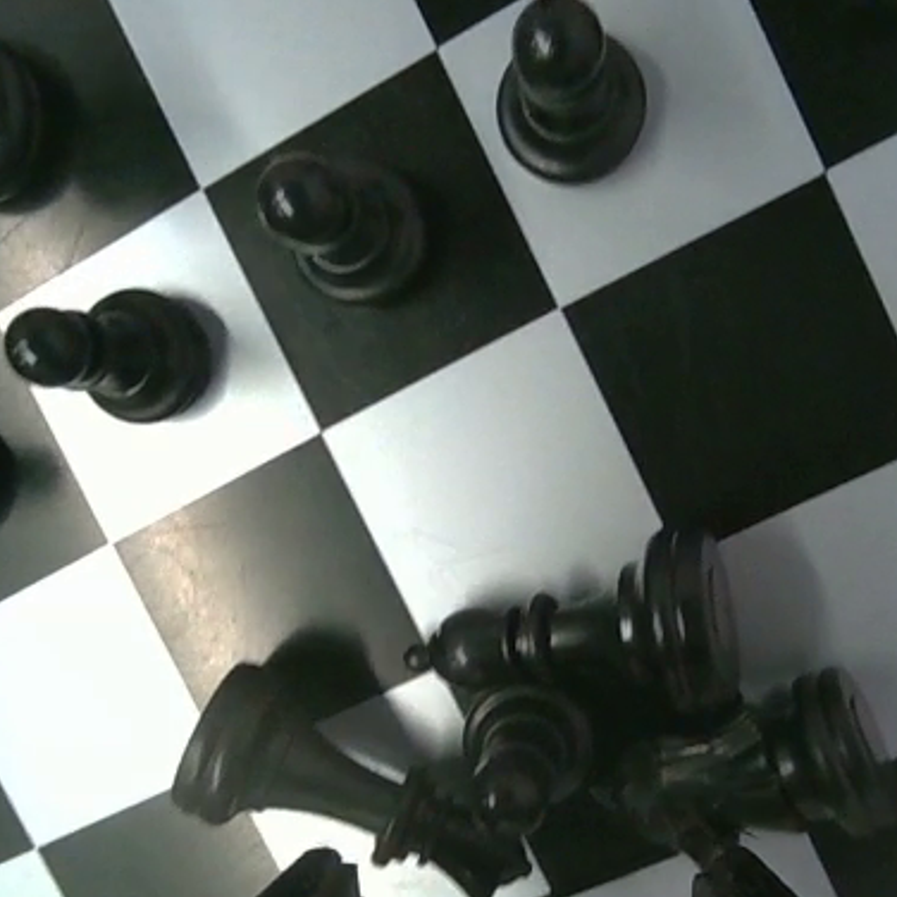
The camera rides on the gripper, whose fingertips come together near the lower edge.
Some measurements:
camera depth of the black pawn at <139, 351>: 10.4 centimetres
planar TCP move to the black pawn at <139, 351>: 4.3 centimetres left, then 4.8 centimetres up
